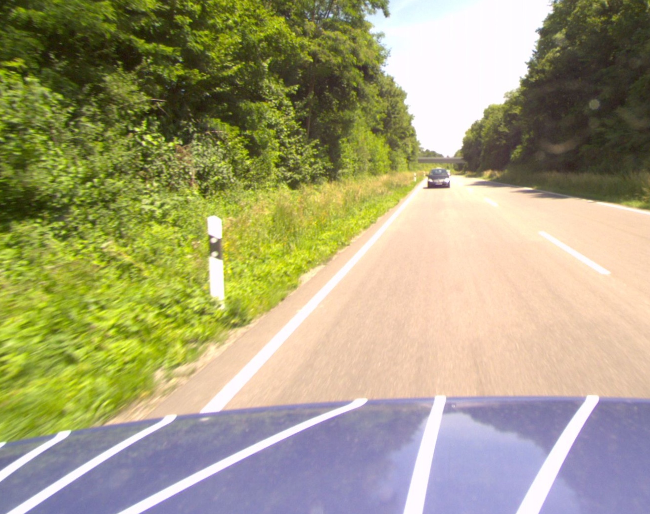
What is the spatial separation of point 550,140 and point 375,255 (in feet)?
117

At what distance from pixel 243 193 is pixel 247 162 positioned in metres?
1.73

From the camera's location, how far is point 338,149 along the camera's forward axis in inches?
1196

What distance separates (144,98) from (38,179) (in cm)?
438

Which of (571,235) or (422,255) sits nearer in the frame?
(422,255)

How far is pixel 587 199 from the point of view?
661 inches

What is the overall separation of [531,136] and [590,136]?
15.8 metres

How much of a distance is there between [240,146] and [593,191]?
16.3m

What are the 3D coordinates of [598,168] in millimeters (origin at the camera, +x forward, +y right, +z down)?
(26877, 18546, -5651)

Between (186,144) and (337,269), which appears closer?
(337,269)

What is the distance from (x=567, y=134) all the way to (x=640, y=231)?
2711 centimetres

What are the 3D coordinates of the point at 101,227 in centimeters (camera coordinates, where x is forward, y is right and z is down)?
(890, -359, -60)

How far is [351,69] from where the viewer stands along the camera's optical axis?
779 inches

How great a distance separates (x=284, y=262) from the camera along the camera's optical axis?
9.12 meters

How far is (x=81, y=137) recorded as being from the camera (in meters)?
9.42

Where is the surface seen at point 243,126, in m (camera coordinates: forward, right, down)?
(15.46, -2.53, -4.31)

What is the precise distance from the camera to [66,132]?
903 cm

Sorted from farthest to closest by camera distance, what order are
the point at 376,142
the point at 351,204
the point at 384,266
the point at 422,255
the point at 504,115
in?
1. the point at 504,115
2. the point at 376,142
3. the point at 351,204
4. the point at 422,255
5. the point at 384,266

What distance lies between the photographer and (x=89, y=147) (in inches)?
365

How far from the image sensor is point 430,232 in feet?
37.6

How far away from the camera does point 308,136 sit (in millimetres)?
21475

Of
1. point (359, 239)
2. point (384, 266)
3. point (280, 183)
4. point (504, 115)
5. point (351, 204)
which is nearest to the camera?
point (384, 266)

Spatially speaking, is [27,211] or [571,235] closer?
[27,211]
